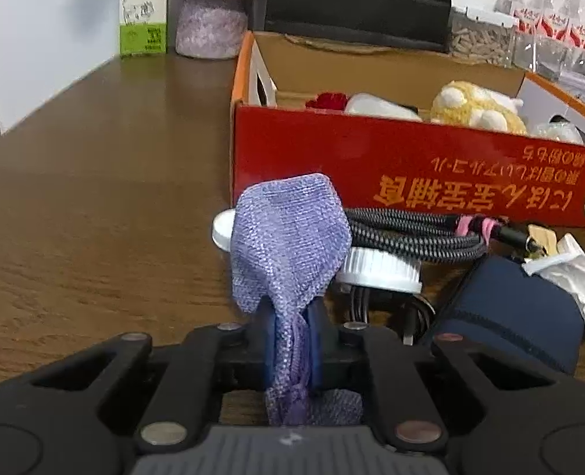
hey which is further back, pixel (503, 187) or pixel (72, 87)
Pixel (72, 87).
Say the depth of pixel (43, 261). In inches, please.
Approximately 8.6 in.
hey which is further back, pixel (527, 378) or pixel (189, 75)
Pixel (189, 75).
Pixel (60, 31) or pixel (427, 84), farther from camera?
Pixel (60, 31).
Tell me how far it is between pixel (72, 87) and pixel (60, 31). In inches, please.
Approximately 12.8 in.
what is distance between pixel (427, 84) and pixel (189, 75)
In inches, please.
Approximately 11.5 in.
